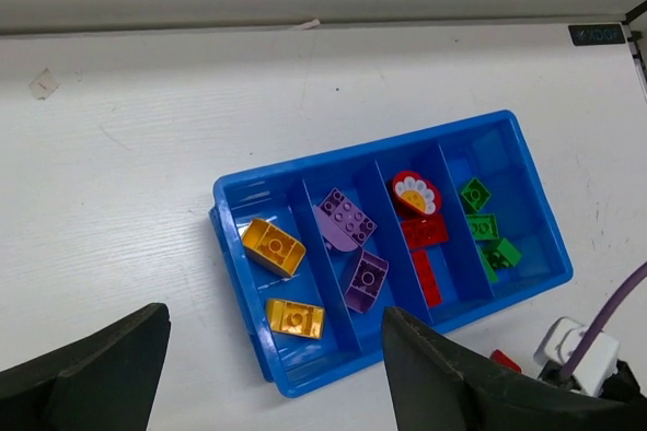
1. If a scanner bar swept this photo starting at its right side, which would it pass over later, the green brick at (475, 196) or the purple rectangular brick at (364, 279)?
The purple rectangular brick.
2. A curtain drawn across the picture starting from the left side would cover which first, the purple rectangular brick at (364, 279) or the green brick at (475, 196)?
The purple rectangular brick.
